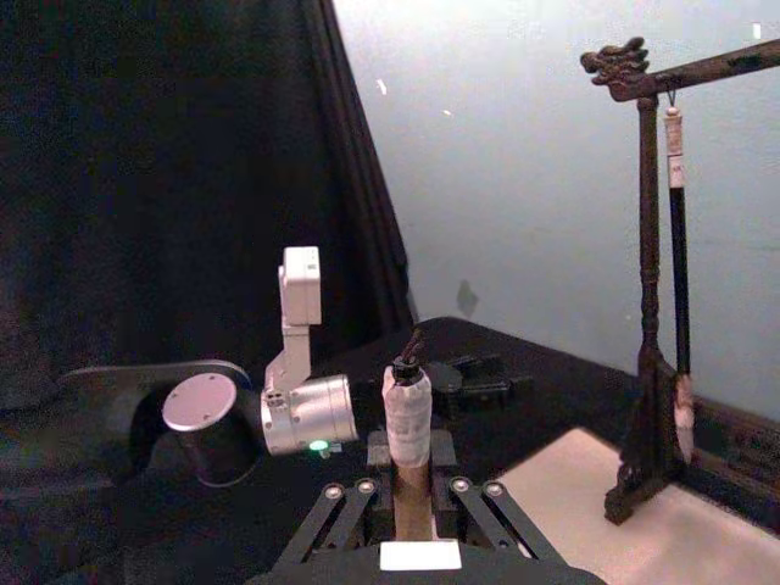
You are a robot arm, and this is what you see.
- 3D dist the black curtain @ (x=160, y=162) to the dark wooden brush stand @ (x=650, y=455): 32.2 inches.
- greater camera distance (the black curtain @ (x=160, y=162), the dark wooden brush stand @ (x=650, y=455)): The black curtain.
